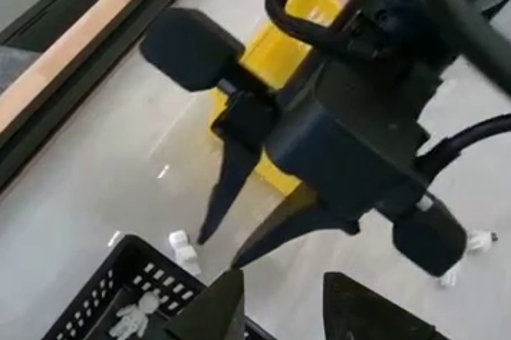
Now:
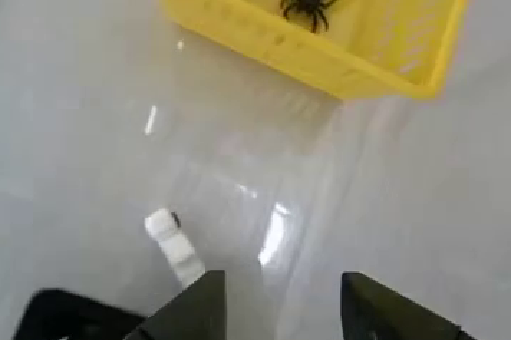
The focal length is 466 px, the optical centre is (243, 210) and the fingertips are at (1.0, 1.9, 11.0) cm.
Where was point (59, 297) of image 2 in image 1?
[136, 240]
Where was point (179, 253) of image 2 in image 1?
[186, 257]
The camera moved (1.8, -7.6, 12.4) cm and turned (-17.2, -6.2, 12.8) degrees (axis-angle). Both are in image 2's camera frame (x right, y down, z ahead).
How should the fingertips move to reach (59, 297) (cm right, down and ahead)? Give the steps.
Same point in image 1: (136, 240)
Lens distortion: small
Corrected for the turn = (136, 240) rotated by (17.2, 6.2, -12.8) degrees = (180, 118)
Disparity in y = 118 - 297 = -179 px
Pixels from centre = 118 - 210 = -92 px
Depth = (focal length · move down - pixels from centre · move ahead) / disparity = (466 · (-7.6) - (-92) · 12.4) / (-179) = (-3541.6 - (-1140.8)) / (-179) = -2400.8 / (-179) = 13.4 cm
Right of the camera = (x - centre x) · depth / focal length = (59 - 243) · 13.4 / 466 = -5.3 cm
Down from the camera = (y - centre y) · depth / focal length = (297 - 210) · 13.4 / 466 = 2.5 cm
From the fingertips = (right, down, depth) - fingertips = (-5.3, 2.5, 13.4) - (1.0, 1.9, 11.0) = (-6.3, 0.6, 2.4) cm
Between the fingers? no
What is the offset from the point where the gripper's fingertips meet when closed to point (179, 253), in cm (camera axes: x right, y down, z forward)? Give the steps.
Same point in image 1: (186, 257)
Lens distortion: small
Corrected for the turn = (186, 257) rotated by (17.2, 6.2, -12.8) degrees = (232, 123)
Disparity in y = 123 - 253 = -130 px
Pixels from centre = 123 - 210 = -87 px
Depth = (focal length · move down - pixels from centre · move ahead) / disparity = (466 · (-7.6) - (-87) · 12.4) / (-130) = (-3541.6 - (-1078.8)) / (-130) = -2462.8 / (-130) = 18.9 cm
Right of the camera = (x - centre x) · depth / focal length = (179 - 243) · 18.9 / 466 = -2.6 cm
Down from the camera = (y - centre y) · depth / focal length = (253 - 210) · 18.9 / 466 = 1.7 cm
From the fingertips = (right, down, depth) - fingertips = (-2.6, 1.7, 18.9) - (1.0, 1.9, 11.0) = (-3.6, -0.2, 7.9) cm
Between the fingers? no
